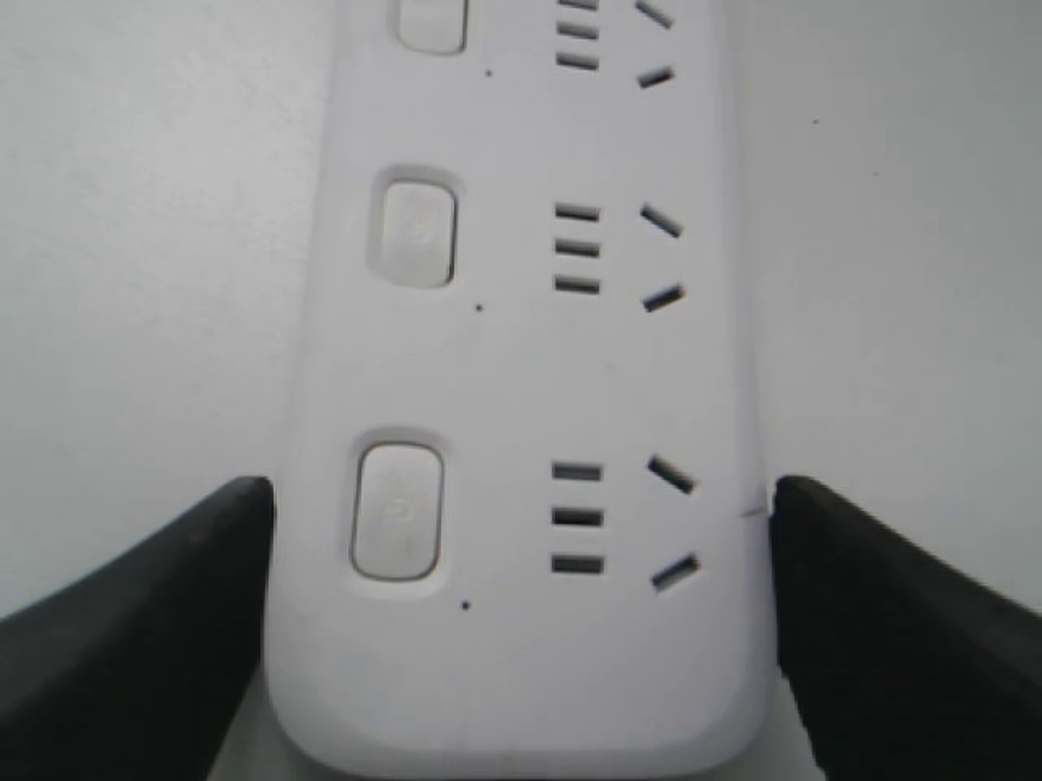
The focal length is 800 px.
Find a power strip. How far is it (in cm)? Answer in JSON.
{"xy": [523, 565], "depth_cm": 10.9}
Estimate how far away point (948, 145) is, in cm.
18.4
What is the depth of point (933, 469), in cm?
15.7
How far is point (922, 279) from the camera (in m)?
0.171
